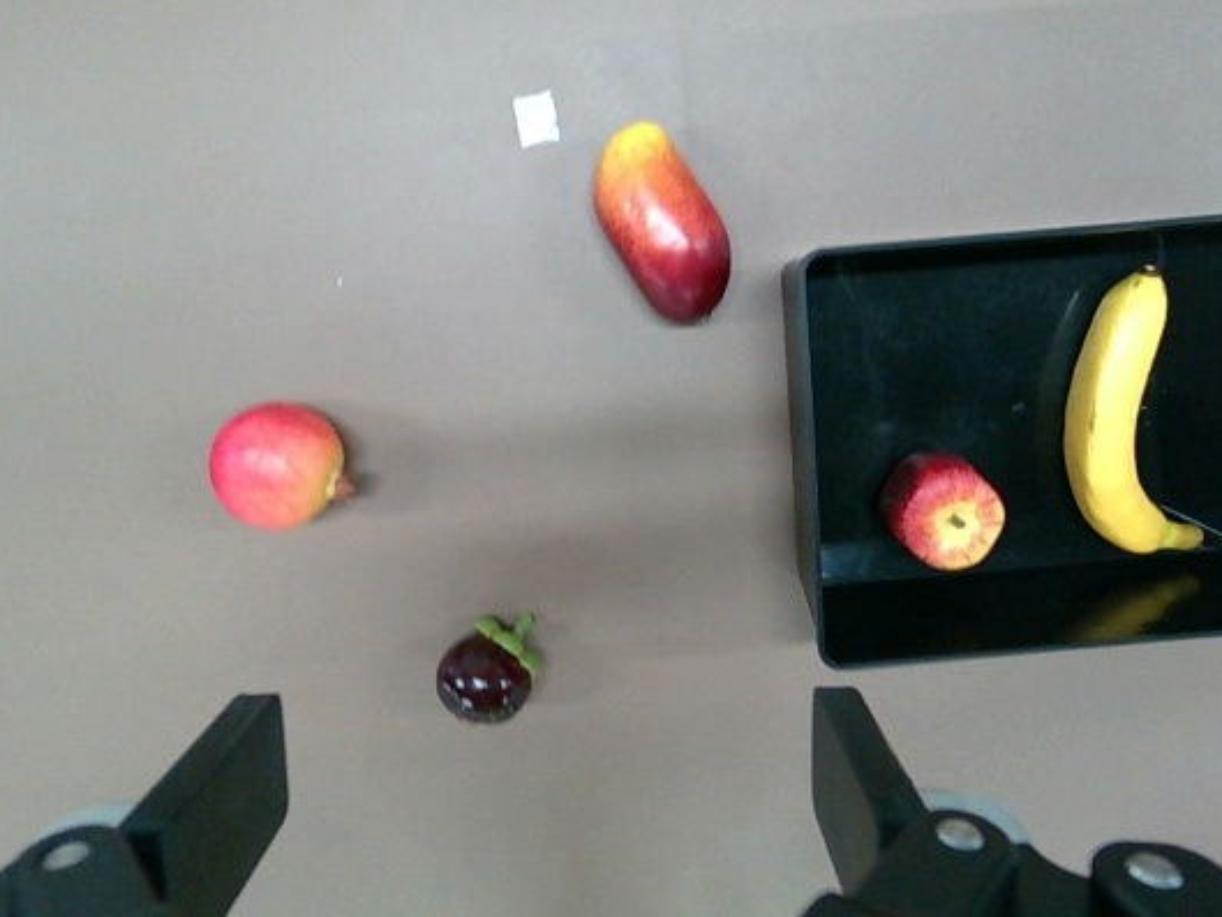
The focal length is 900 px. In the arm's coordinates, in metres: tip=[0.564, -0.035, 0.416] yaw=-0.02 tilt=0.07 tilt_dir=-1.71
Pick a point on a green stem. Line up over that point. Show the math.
Green stem: at (495, 631)
Where the gripper would land: (600, 363)
Error right in the picture ~ -0.072 m
Error up in the picture ~ -0.172 m
Picture right, in the arm's axes = (cos(yaw), sin(yaw)) = (cos(-0.02), sin(-0.02)) = (1.000, -0.020)
Picture up, in the arm's axes = (-sin(yaw), cos(yaw)) = (0.020, 1.000)
Move = error right * picture right + error up * picture up = -0.072 * (1.000, -0.020) + (-0.172) * (0.020, 1.000) = (-0.075, -0.171) m
Goal = tip + move = (0.564, -0.035) + (-0.075, -0.171) = (0.489, -0.206) m
Length of the move = sqrt((-0.075)**2 + (-0.171)**2) = 0.187 m
Lined up before the move (within 0.02 m)? 0.187 >= 0.02, so no
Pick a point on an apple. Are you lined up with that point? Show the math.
Apple: at (941, 513)
Where the gripper would land: (600, 363)
Error right in the picture ~ 0.205 m
Error up in the picture ~ -0.086 m
Picture right, in the arm's axes = (cos(yaw), sin(yaw)) = (cos(-0.02), sin(-0.02)) = (1.000, -0.020)
Picture up, in the arm's axes = (-sin(yaw), cos(yaw)) = (0.020, 1.000)
Move = error right * picture right + error up * picture up = 0.205 * (1.000, -0.020) + (-0.086) * (0.020, 1.000) = (0.203, -0.090) m
Goal = tip + move = (0.564, -0.035) + (0.203, -0.090) = (0.767, -0.125) m
Length of the move = sqrt(0.203**2 + (-0.090)**2) = 0.222 m
Lined up (within 0.02 m)? 0.222 >= 0.02, so no
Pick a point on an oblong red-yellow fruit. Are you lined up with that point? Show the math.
Oblong red-yellow fruit: at (661, 222)
Where the gripper would land: (600, 363)
Error right in the picture ~ 0.038 m
Error up in the picture ~ 0.090 m
Picture right, in the arm's axes = (cos(yaw), sin(yaw)) = (cos(-0.02), sin(-0.02)) = (1.000, -0.020)
Picture up, in the arm's axes = (-sin(yaw), cos(yaw)) = (0.020, 1.000)
Move = error right * picture right + error up * picture up = 0.038 * (1.000, -0.020) + 0.090 * (0.020, 1.000) = (0.040, 0.089) m
Goal = tip + move = (0.564, -0.035) + (0.040, 0.089) = (0.604, 0.054) m
Length of the move = sqrt(0.040**2 + 0.089**2) = 0.098 m
Lined up (within 0.02 m)? 0.098 >= 0.02, so no
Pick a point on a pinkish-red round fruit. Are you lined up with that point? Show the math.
Pinkish-red round fruit: at (280, 467)
Where the gripper would land: (600, 363)
Error right in the picture ~ -0.187 m
Error up in the picture ~ -0.048 m
Picture right, in the arm's axes = (cos(yaw), sin(yaw)) = (cos(-0.02), sin(-0.02)) = (1.000, -0.020)
Picture up, in the arm's axes = (-sin(yaw), cos(yaw)) = (0.020, 1.000)
Move = error right * picture right + error up * picture up = -0.187 * (1.000, -0.020) + (-0.048) * (0.020, 1.000) = (-0.188, -0.044) m
Goal = tip + move = (0.564, -0.035) + (-0.188, -0.044) = (0.376, -0.079) m
Length of the move = sqrt((-0.188)**2 + (-0.044)**2) = 0.193 m
Lined up (within 0.02 m)? 0.193 >= 0.02, so no
